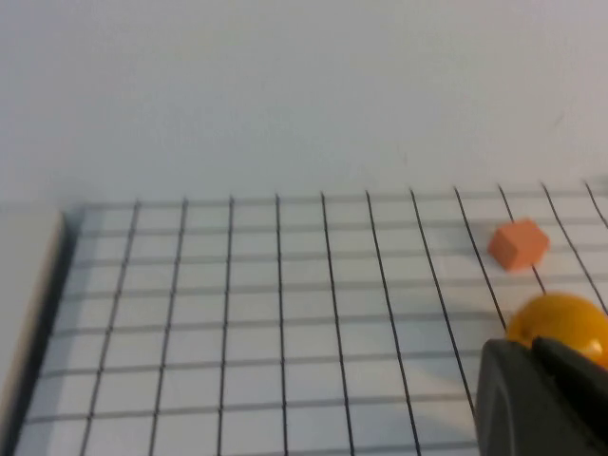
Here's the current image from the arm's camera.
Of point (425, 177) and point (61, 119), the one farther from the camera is point (425, 177).
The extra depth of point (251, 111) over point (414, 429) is 7 cm.
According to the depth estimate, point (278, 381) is 49 cm from the camera.
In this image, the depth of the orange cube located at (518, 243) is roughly 56 cm.
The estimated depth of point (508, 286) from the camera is 57 cm.
